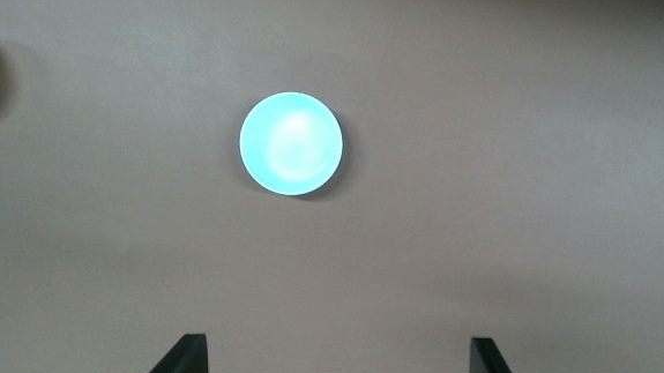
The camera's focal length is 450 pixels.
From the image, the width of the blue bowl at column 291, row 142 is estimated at 12.2cm.
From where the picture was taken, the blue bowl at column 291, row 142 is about 56.1cm away.
